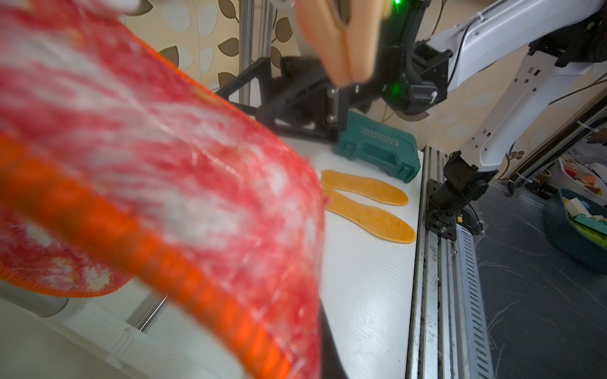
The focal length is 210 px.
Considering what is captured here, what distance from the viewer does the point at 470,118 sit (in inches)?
27.11

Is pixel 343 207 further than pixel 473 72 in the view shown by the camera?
Yes

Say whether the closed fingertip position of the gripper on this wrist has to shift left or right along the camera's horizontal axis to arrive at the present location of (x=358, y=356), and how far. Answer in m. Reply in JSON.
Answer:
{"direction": "right", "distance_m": 0.079}

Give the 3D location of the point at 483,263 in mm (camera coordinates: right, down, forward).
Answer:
(396, 154, 463)

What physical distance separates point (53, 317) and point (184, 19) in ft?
2.038

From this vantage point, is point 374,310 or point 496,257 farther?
point 496,257

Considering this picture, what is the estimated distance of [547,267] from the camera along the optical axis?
503 mm

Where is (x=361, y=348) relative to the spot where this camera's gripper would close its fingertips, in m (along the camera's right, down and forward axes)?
(0.085, 0.168, 0.212)

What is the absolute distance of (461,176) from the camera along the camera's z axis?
460 mm

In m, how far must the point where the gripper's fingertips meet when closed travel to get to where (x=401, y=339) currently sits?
0.326

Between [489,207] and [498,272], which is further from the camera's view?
[489,207]

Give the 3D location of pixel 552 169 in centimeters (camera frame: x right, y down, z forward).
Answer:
(90.2, -6.5, 76.2)

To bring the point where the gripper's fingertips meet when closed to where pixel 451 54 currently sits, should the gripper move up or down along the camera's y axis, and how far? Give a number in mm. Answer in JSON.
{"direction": "up", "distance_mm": 202}

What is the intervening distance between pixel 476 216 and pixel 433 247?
0.691 ft

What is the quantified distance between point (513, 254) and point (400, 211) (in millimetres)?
284

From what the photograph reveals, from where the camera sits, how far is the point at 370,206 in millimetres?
496

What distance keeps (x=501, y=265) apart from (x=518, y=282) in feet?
0.124

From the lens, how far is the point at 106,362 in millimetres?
237

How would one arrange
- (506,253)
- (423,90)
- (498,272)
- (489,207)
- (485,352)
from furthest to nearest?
(489,207)
(506,253)
(498,272)
(485,352)
(423,90)

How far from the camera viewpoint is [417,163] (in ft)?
1.884

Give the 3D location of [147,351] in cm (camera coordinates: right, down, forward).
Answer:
(-16.2, 15.9, 22.0)

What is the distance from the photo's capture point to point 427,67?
0.255 meters

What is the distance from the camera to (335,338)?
30.7 cm

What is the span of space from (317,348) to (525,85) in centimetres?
48.6

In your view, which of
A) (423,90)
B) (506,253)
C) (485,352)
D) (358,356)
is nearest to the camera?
(423,90)

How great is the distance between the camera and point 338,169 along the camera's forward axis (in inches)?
22.39

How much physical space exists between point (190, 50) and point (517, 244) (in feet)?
3.246
